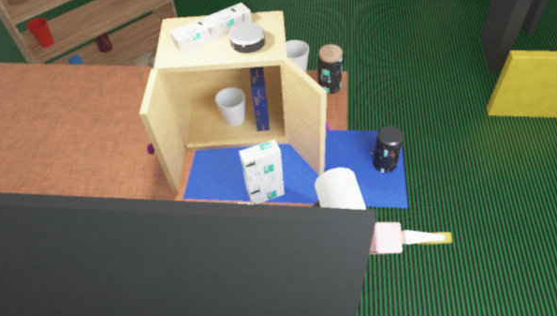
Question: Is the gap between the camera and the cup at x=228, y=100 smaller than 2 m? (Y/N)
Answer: Y

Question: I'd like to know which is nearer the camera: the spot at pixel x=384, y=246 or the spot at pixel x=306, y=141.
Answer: The spot at pixel x=384, y=246

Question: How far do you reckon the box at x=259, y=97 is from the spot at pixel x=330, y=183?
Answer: Roughly 0.553 m

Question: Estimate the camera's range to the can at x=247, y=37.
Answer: Roughly 1.074 m

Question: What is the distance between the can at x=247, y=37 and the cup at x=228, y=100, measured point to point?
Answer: Roughly 0.298 m

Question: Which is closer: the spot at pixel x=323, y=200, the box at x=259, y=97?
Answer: The spot at pixel x=323, y=200

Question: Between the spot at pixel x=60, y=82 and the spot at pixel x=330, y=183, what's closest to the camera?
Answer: The spot at pixel x=330, y=183

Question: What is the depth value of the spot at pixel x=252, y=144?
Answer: Roughly 1.299 m

